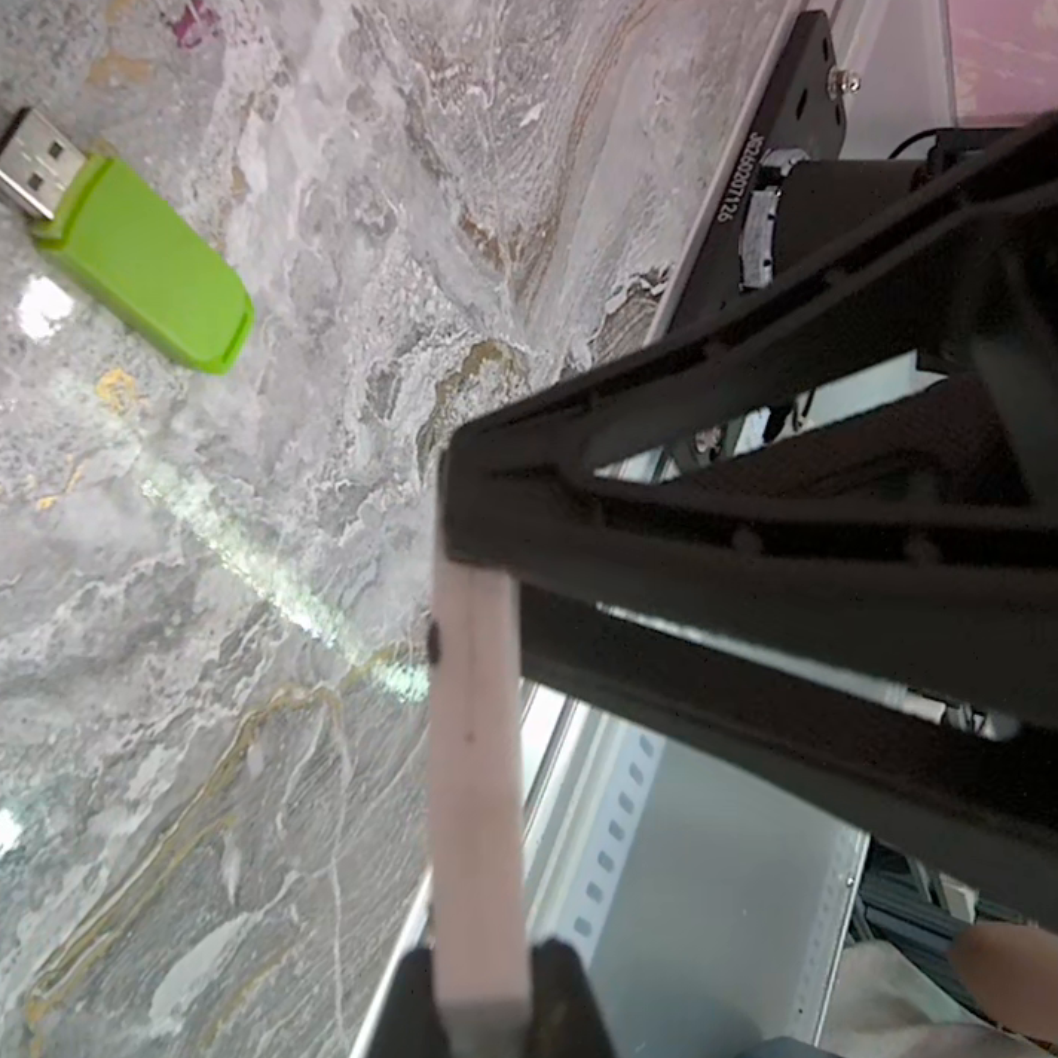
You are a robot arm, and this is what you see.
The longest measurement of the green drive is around 5.4 cm.
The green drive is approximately 2.0 cm in width.
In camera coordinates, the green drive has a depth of 17.1 cm.
